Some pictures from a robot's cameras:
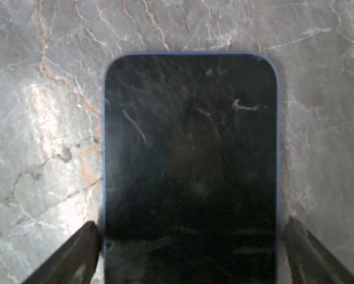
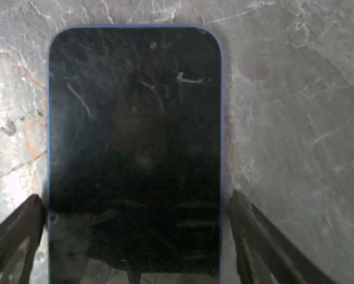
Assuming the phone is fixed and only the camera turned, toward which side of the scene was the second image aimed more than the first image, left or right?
right
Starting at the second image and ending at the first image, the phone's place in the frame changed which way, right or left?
right
